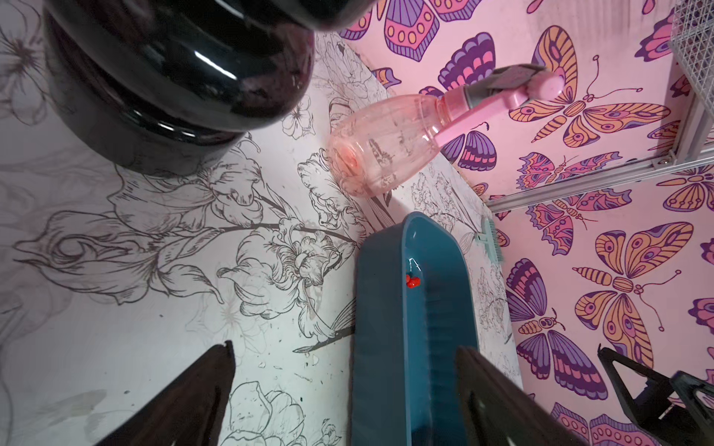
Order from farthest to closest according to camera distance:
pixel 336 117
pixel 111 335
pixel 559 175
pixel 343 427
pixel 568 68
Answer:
pixel 559 175 > pixel 568 68 > pixel 336 117 > pixel 343 427 > pixel 111 335

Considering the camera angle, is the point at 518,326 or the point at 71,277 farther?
the point at 518,326

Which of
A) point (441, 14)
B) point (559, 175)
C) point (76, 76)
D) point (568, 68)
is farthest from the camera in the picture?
point (559, 175)

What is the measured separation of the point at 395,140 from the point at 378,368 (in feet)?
0.59

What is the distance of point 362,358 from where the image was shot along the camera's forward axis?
217 mm

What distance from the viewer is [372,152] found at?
23.3 centimetres

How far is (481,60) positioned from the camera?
395 millimetres

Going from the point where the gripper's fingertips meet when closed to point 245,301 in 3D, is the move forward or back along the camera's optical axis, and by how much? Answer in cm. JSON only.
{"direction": "forward", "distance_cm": 7.9}

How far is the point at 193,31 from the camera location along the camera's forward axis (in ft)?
0.27

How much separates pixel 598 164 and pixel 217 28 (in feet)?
2.90

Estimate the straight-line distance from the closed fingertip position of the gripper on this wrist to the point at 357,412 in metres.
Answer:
0.15

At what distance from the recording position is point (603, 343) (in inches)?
23.11

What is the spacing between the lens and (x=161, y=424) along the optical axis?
59mm

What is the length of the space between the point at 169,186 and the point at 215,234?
1.52 inches

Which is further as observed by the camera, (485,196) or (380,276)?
(485,196)

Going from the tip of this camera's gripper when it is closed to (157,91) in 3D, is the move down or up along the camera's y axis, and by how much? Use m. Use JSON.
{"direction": "up", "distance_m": 0.093}

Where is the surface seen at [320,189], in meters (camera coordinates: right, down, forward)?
(-0.025, -0.028, 0.253)

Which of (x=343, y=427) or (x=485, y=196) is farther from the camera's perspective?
(x=485, y=196)

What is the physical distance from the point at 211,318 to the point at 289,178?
0.397 ft

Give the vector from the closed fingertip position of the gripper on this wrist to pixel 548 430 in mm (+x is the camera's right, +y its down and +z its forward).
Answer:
(49, -3, -36)

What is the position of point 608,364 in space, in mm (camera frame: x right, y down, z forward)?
(324, 167, 306)

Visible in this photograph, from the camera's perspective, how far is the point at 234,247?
0.18 m

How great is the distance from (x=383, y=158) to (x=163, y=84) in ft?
0.58

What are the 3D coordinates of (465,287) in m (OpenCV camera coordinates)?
(0.151, 0.081, 0.315)

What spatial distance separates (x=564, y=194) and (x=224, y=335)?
890 millimetres

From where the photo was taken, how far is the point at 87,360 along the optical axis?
0.12 meters

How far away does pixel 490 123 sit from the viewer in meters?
0.53
